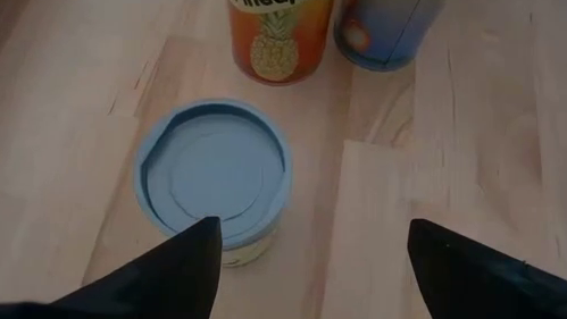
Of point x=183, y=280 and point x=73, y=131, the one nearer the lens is point x=183, y=280.
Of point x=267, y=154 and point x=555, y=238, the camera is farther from point x=555, y=238.
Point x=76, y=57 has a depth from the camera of twenty-seven centimetres.
